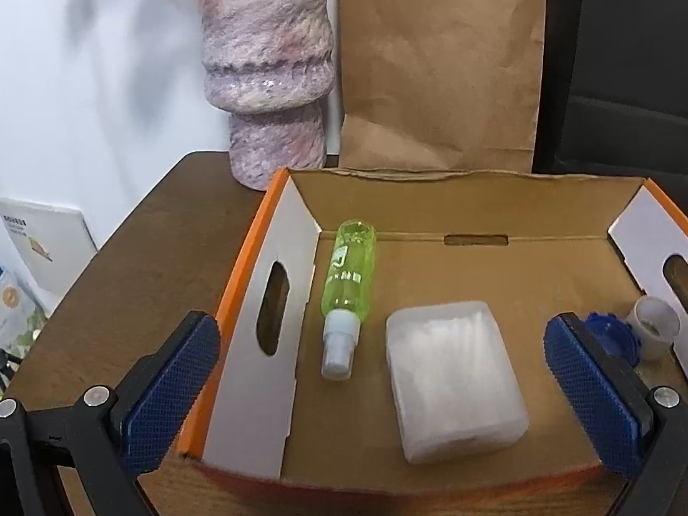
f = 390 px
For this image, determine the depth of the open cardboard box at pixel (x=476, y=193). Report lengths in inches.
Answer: 11.9
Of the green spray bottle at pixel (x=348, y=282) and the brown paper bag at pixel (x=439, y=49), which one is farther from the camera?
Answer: brown paper bag
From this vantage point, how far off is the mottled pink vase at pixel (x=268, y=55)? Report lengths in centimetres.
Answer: 29.4
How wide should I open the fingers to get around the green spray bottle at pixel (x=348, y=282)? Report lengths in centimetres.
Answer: 3.1
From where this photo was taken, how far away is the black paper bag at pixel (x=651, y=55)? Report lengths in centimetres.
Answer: 26.8
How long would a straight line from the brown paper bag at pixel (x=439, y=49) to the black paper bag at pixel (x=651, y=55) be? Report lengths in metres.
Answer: 0.203
